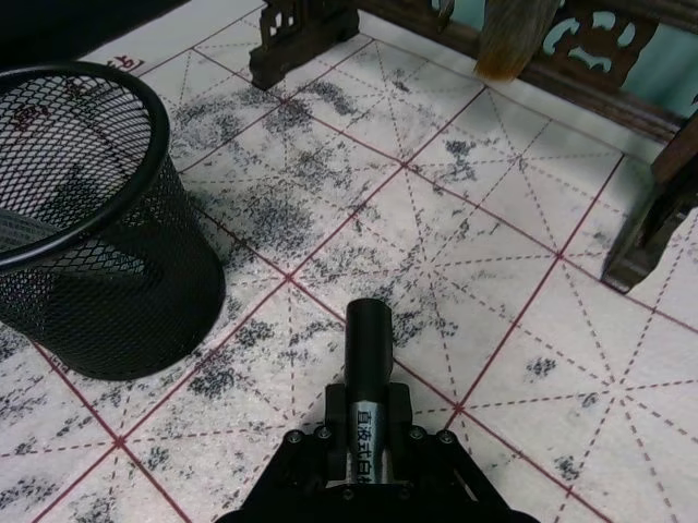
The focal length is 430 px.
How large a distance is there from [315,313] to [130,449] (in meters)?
0.093

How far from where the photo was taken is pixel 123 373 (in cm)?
17.9

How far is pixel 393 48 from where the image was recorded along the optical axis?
319 millimetres

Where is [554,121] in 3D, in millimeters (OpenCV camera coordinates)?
(135, -91, 276)

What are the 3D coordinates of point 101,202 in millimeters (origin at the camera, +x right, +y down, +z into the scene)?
(-119, -29, 207)

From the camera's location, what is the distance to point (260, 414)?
17.7cm

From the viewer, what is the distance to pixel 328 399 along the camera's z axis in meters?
0.151

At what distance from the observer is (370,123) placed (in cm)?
27.5

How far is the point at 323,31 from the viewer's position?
301 millimetres

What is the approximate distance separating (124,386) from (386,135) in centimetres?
19.8

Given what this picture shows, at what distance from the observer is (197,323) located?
7.41 inches

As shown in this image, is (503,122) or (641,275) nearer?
(641,275)

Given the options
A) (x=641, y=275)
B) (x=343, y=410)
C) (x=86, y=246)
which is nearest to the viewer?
(x=86, y=246)

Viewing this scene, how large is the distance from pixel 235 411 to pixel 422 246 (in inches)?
4.69

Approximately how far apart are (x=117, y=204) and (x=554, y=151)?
0.245m

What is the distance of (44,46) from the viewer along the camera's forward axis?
322mm

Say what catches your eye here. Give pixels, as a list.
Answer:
- water-based marker [368, 354]
- black mesh cup [99, 235]

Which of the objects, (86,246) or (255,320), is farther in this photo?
(255,320)
